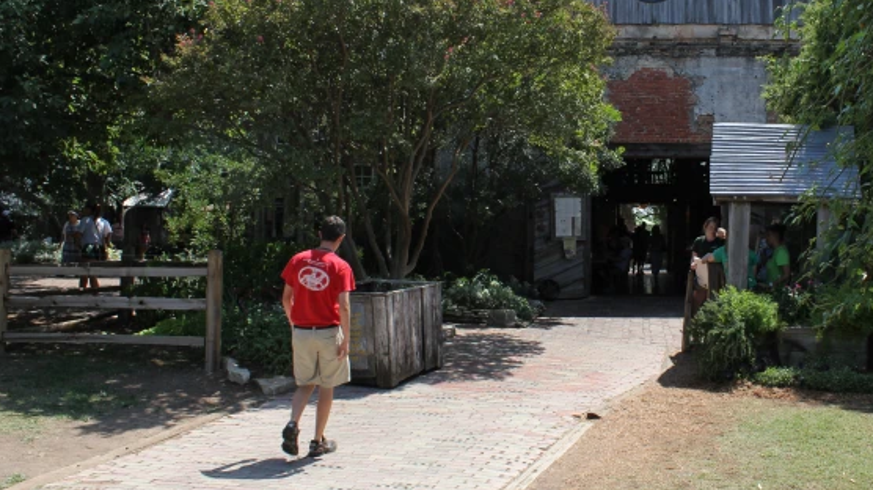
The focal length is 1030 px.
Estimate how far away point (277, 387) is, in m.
10.273
